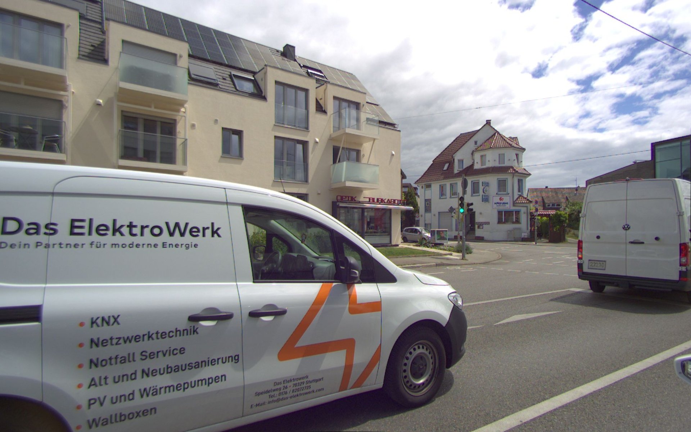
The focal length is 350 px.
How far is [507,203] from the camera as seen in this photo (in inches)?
1563

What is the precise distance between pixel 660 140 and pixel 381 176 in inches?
1188

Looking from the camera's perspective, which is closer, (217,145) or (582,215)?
(582,215)

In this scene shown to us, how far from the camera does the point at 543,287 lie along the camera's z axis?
914 centimetres

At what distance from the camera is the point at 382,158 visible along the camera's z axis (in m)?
22.5

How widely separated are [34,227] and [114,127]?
588 inches

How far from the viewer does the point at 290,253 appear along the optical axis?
3996mm

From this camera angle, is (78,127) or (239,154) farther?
(239,154)

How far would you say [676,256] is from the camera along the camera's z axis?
6797 mm

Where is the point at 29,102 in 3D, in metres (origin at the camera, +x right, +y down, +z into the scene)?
(-11.36, -3.98, 12.65)

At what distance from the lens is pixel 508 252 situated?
21619 millimetres

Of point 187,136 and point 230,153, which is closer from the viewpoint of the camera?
point 187,136

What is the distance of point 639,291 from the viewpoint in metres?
8.47

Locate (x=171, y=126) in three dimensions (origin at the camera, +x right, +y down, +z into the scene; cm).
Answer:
(-771, -385, 1544)

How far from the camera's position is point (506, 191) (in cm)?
3976

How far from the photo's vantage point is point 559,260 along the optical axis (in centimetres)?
1712

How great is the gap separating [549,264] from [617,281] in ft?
27.0

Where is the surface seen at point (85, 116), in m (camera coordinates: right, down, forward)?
(-9.98, -3.74, 13.49)

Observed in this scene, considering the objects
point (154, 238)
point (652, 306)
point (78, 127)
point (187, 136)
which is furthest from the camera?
point (187, 136)

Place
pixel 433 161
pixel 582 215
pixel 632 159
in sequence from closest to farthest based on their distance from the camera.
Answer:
pixel 582 215 < pixel 632 159 < pixel 433 161

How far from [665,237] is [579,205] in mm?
1633

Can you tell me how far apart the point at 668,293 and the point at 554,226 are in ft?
115

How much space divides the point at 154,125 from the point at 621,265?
16.6 m
